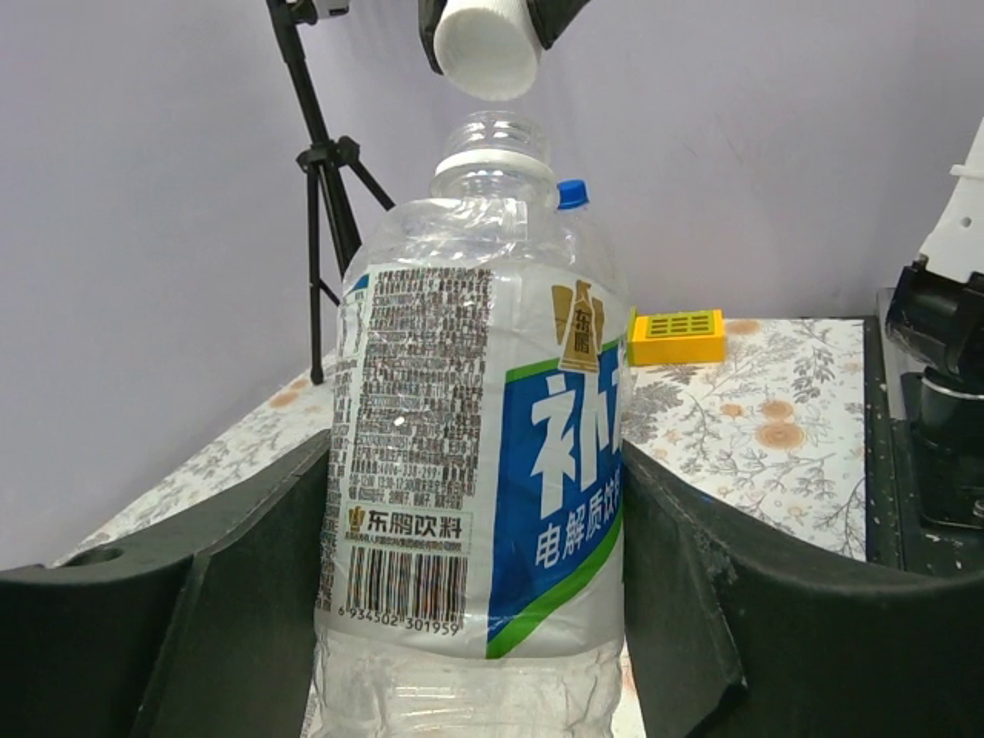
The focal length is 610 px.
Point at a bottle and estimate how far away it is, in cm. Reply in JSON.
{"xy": [469, 614], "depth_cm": 10.3}
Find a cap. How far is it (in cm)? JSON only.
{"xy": [486, 45], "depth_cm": 16.2}
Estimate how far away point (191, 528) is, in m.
0.087
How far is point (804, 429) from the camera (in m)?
0.528
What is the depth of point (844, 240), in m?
0.685
